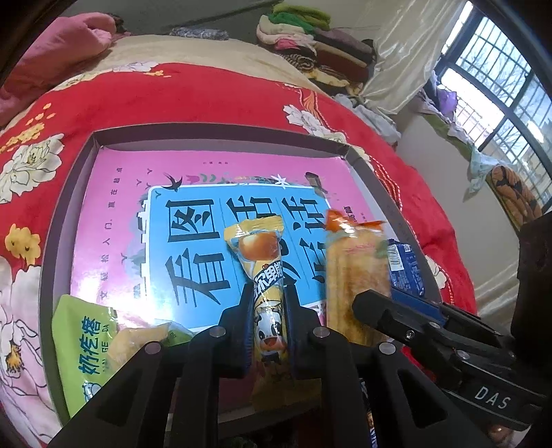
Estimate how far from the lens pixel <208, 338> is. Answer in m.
0.073 m
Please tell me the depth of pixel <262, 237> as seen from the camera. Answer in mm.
128 mm
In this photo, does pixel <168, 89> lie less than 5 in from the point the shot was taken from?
no
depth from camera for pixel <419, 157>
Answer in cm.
128.7 cm
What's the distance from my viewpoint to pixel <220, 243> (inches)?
5.8 in
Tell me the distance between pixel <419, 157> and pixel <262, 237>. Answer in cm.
174.6 cm
